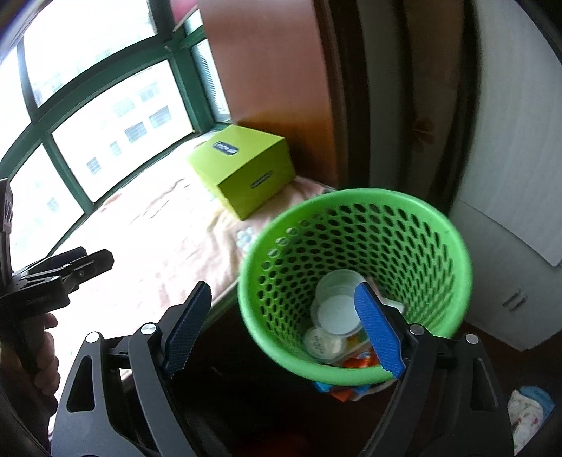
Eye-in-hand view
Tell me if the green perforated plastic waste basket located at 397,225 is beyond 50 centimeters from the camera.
no
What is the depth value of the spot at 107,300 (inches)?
Roughly 12.2 inches from the viewpoint.
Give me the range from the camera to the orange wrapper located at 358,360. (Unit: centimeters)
The orange wrapper located at 358,360 sits about 29.0 centimeters away.
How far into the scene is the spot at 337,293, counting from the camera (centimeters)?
The camera is 36.3 centimeters from the spot at 337,293.
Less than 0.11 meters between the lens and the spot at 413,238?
no
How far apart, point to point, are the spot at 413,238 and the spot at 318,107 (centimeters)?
24.0 centimeters
